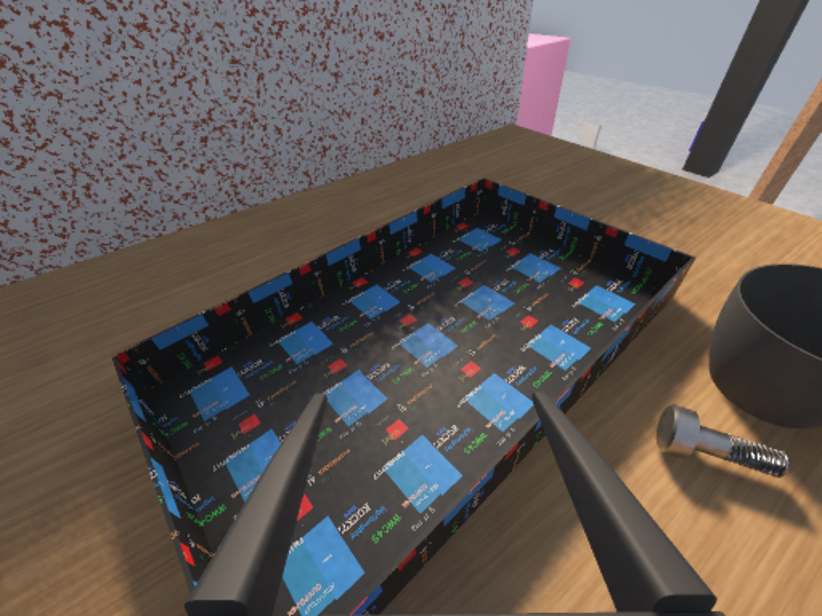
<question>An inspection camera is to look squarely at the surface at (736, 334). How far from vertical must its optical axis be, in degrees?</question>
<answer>85</answer>
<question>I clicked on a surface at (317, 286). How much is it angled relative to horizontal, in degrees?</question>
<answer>90</answer>
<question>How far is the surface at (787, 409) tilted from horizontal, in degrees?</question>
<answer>74</answer>
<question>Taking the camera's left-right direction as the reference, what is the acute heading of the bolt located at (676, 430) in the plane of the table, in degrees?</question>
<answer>26</answer>
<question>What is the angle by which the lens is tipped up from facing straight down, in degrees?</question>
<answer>47</answer>
